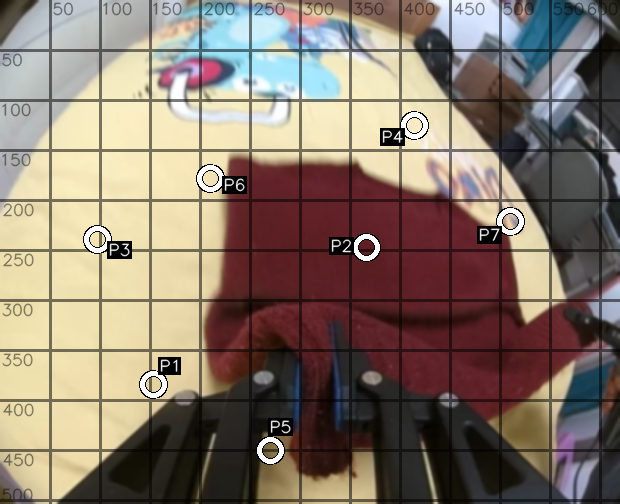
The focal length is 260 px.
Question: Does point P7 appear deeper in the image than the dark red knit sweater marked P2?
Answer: yes

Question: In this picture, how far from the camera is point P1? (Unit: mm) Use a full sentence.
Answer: Point P1 lies at roughly 193 millimetres from the camera.

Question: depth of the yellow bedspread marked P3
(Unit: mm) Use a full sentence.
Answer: The yellow bedspread marked P3 appears at a camera distance of 237 millimetres.

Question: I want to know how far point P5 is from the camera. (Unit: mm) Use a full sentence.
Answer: The image puts point P5 at a depth of 185 millimetres.

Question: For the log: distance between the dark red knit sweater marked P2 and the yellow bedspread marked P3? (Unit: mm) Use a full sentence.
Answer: The distance of the dark red knit sweater marked P2 from the yellow bedspread marked P3 is about 338 millimetres.

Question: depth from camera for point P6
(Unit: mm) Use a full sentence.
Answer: Seen from the camera, point P6 lies at a depth of 321 millimetres.

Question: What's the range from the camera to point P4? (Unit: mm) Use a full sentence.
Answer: The distance from the camera to point P4 is 584 millimetres.

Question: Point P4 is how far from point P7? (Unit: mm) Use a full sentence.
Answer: As the crow flies, point P7 to point P4 is 360 millimetres.

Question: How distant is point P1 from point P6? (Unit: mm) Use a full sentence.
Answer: The straight-line distance between point P6 and point P1 is 262 millimetres.

